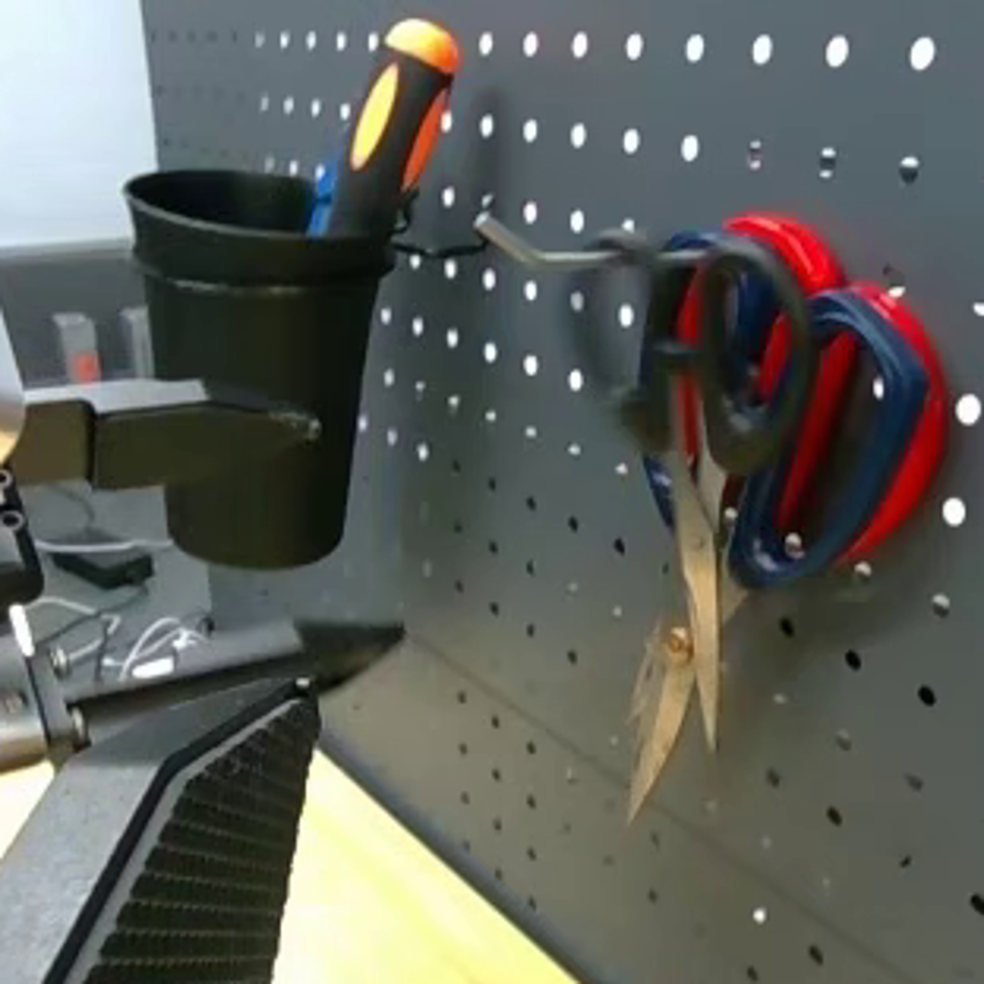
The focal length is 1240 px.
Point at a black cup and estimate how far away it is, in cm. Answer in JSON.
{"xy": [260, 304], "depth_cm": 35.7}
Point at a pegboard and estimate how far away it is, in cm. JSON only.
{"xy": [906, 919], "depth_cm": 32.8}
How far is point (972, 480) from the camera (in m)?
0.276
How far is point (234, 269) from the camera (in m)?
0.352
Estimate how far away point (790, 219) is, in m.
0.300
